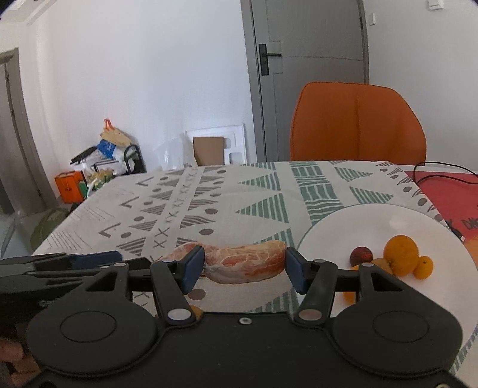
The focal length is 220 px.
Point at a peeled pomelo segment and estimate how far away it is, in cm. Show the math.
Pixel: (244, 261)
Opposite edges: (227, 247), (228, 284)
Span in the image = sqrt((228 - 227)**2 + (284 - 247)**2) = 37 px
Real span ~ 2.2 cm
Distance = focal length * real span / span in the image = 220 * 2.2 / 37 = 13.1 cm
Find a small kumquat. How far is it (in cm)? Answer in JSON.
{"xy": [424, 267], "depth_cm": 16.5}
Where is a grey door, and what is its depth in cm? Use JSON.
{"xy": [310, 60], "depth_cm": 128.6}
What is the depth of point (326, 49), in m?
1.226
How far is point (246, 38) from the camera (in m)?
1.243
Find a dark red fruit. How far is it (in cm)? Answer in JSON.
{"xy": [361, 255], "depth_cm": 20.0}
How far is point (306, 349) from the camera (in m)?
0.043
